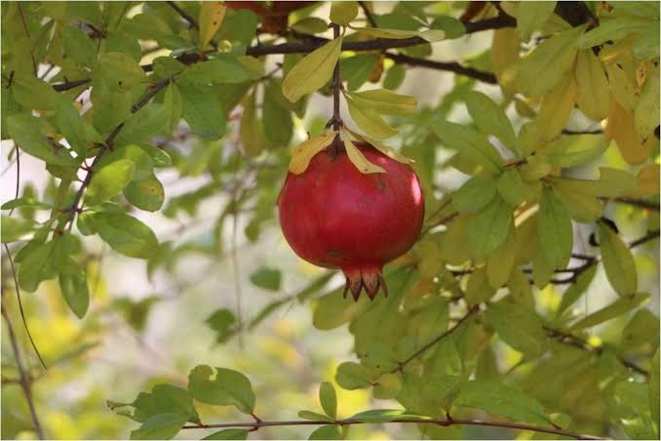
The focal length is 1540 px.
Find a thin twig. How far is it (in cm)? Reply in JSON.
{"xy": [436, 340], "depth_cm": 107.4}
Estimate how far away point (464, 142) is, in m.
0.991
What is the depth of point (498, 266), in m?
1.039
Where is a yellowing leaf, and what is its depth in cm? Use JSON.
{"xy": [403, 33], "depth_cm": 85.0}
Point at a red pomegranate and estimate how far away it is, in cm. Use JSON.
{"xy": [352, 217], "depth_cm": 83.2}
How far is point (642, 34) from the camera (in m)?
0.877
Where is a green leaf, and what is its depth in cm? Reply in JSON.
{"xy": [501, 401], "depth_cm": 90.6}
